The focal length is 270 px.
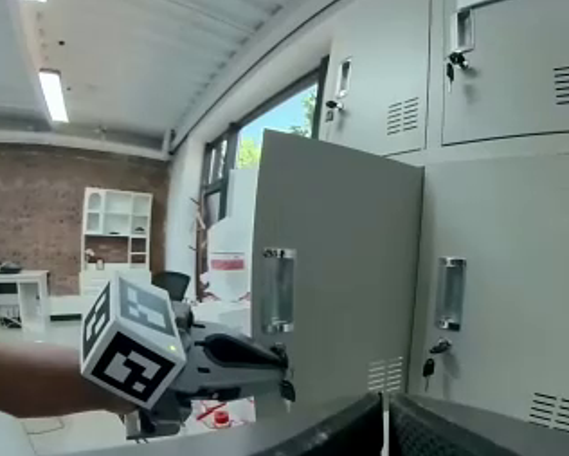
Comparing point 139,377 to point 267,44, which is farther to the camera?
point 267,44

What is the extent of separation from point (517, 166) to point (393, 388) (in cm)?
40.6

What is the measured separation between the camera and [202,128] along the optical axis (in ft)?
12.409

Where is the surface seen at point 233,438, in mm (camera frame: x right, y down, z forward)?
(-18, 58, 67)

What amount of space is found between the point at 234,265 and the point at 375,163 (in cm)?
149.2

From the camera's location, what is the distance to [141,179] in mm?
4861

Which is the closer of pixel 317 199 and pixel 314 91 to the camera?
pixel 317 199

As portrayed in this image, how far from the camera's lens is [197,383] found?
24.0 centimetres

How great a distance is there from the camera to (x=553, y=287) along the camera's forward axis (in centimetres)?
21.5

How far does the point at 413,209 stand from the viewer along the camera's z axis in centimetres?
39.9

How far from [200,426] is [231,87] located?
9.409 ft

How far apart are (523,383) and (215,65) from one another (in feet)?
11.267

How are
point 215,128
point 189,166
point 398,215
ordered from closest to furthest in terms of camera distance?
point 398,215, point 215,128, point 189,166

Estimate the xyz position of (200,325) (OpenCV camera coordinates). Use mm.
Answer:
(-101, 109, 318)

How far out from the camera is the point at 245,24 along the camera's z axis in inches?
85.05

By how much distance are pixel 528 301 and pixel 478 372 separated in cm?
12.9

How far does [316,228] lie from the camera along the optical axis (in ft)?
1.164

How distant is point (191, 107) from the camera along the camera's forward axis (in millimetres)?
3853

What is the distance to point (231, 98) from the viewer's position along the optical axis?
2.865m

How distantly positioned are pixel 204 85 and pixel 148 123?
1.752 m

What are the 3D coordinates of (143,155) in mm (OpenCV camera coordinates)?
(-2492, -1242, 4838)

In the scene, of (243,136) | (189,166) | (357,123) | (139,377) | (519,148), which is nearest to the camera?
(139,377)

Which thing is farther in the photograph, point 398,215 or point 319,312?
point 398,215
